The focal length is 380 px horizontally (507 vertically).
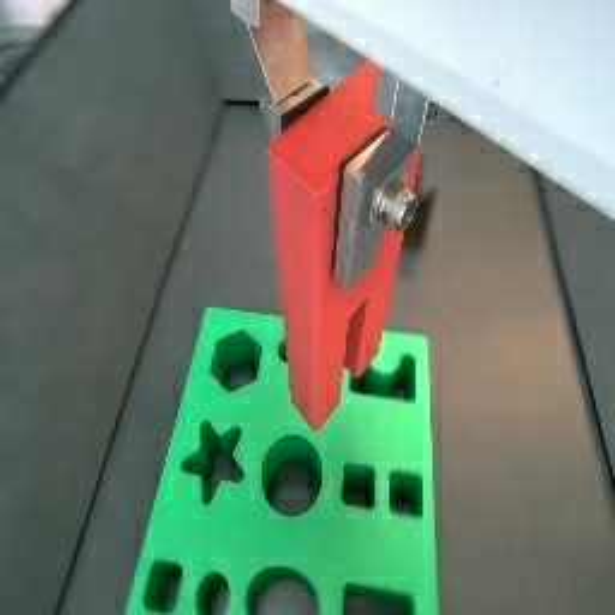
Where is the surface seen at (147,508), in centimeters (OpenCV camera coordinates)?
(-14.7, 14.4, 36.1)

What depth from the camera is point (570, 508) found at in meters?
0.346

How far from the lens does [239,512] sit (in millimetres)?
309

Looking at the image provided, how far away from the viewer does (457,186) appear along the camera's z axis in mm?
542

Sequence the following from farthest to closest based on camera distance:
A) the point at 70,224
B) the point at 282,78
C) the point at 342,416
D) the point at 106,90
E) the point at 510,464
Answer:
the point at 106,90
the point at 70,224
the point at 510,464
the point at 342,416
the point at 282,78

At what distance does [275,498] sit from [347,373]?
0.369 ft

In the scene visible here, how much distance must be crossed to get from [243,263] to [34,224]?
8.99 inches

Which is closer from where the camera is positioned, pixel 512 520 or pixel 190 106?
pixel 512 520

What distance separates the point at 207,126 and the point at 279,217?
0.523 metres

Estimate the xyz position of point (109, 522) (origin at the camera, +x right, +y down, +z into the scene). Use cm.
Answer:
(-18.3, 15.2, 35.6)

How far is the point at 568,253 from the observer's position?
0.461 m

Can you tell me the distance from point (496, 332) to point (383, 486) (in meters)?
0.216

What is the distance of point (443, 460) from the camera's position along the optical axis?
370mm

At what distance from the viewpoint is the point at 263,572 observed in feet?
0.967

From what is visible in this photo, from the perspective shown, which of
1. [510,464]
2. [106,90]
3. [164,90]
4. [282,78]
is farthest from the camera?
[164,90]

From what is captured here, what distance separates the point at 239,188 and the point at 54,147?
233mm

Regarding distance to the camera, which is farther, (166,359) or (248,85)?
(248,85)

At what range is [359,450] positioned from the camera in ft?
1.075

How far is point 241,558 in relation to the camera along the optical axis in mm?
294

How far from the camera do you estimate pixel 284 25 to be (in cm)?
11.6

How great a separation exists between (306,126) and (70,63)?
0.463 m

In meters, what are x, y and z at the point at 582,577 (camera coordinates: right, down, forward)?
(0.243, 0.173, 0.321)

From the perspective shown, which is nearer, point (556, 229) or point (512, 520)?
point (512, 520)
